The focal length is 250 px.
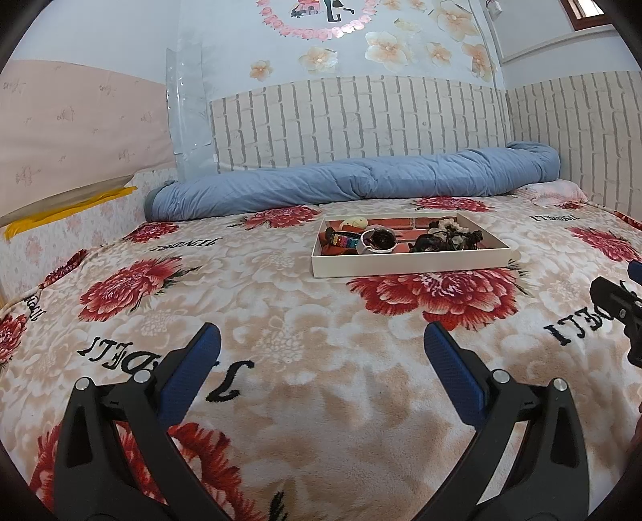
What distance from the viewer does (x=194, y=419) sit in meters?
0.147

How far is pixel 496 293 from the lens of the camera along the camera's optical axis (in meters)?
0.275

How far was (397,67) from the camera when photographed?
3.384 feet

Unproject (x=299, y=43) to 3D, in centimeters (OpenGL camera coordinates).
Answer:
(-12.1, 117.9, -99.6)

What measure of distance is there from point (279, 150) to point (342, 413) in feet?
4.290

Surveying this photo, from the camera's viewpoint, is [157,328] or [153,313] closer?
[157,328]

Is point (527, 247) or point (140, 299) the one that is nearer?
point (140, 299)

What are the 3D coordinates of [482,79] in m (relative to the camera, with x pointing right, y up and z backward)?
(0.996, 1.088, -0.986)

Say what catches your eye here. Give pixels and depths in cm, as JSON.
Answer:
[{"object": "blanket", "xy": [321, 400], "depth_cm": 17.2}, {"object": "floral bed", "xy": [280, 384], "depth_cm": 18.9}, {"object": "watch", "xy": [379, 240], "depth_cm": 42.6}]

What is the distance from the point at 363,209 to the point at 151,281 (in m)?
0.615

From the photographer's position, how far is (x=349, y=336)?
245 mm

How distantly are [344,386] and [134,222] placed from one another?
111.7cm

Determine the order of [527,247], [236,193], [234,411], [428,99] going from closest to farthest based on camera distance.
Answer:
[234,411] → [527,247] → [236,193] → [428,99]

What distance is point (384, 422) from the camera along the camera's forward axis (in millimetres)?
145

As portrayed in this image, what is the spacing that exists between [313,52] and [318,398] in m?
1.488

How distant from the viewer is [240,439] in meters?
0.135

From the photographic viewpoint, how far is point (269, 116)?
1173 millimetres

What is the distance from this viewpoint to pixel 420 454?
4.42 inches
